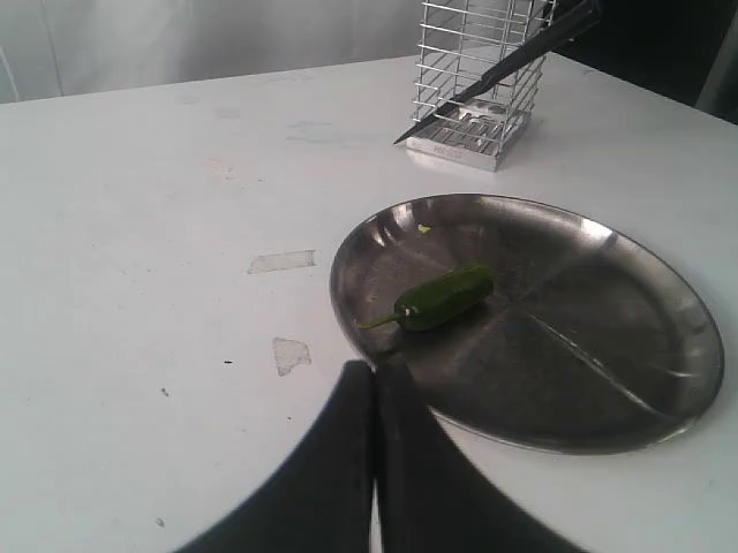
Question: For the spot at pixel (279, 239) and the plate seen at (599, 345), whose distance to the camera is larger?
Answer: The spot at pixel (279, 239).

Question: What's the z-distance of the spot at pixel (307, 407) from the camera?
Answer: About 12 inches.

